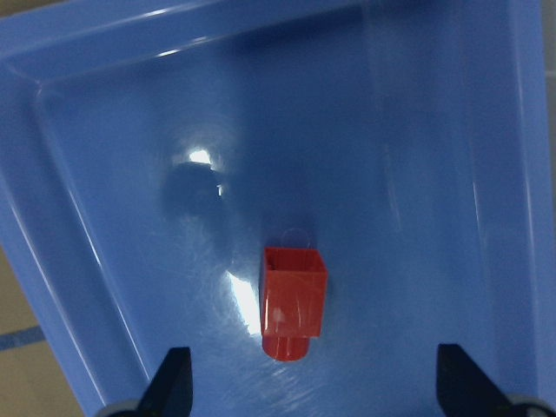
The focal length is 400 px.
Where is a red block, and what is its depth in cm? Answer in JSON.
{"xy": [294, 303], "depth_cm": 20.5}
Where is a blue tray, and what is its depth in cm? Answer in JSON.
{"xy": [104, 148], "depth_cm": 20.5}
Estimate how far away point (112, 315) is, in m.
0.226
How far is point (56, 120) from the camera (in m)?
0.199
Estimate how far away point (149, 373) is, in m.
0.242
